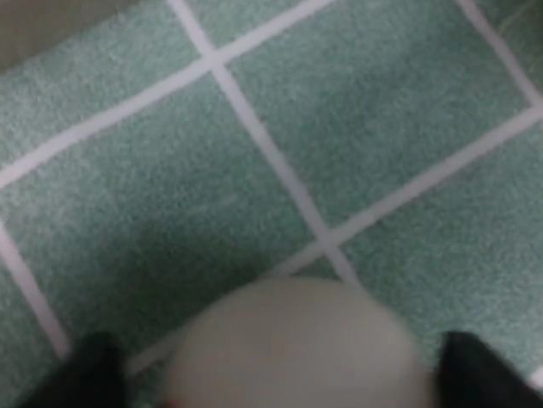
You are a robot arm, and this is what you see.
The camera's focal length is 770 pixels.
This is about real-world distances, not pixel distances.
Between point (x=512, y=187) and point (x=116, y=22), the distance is 79 millimeters.
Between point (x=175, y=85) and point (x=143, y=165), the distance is 16 millimeters.
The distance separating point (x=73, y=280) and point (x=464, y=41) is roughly 86 millimeters.
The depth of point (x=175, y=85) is 141 millimeters.
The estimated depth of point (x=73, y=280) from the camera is 131 millimeters.
